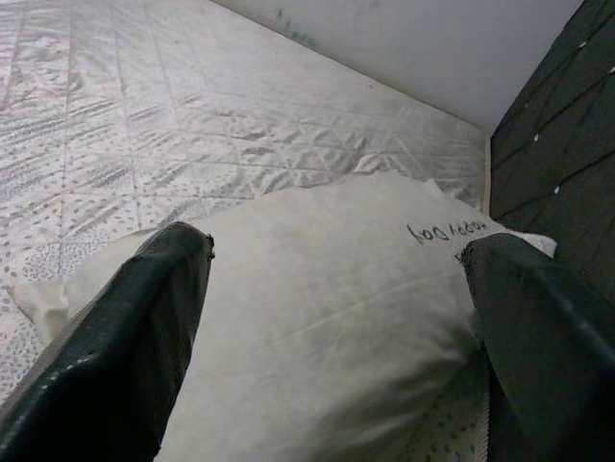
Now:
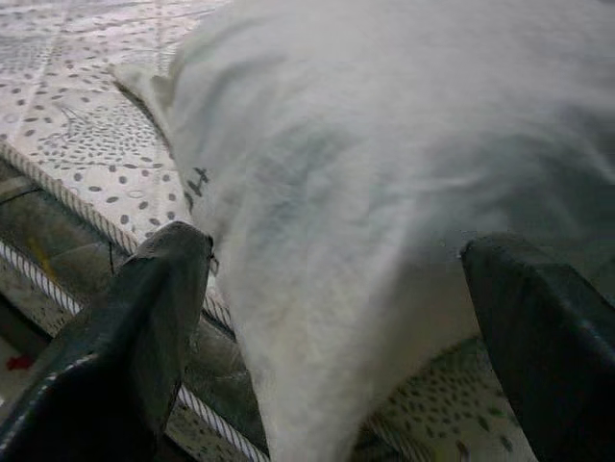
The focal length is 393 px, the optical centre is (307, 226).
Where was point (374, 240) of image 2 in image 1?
out of view
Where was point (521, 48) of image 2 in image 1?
[311, 348]
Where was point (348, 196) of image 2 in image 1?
out of view
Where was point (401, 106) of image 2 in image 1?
out of view
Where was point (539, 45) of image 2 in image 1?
[328, 337]
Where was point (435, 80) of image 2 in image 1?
[228, 426]
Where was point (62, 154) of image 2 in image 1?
out of view
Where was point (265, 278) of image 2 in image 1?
out of view
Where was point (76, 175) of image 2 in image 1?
out of view
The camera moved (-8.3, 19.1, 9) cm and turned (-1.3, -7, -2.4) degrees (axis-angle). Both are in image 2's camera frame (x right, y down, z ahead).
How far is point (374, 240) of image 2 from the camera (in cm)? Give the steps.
In image 1: out of view, so can't triangulate
Depth ≈ 14.1 cm
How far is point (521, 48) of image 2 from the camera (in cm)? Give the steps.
In image 1: (311, 348)
Lens distortion: small
Corrected for the turn = (311, 348) rotated by (1.3, 7, 2.4) degrees = (354, 340)
Disparity in y = 340 − 48 = 292 px
Pixels from centre = 340 − 226 = 114 px
Depth = (focal length × move down − pixels from centre × move ahead) / disparity = (393 × 19.1 − 114 × 9) / 292 = (7506.3 − 1026) / 292 = 6480.3 / 292 = 22.2 cm
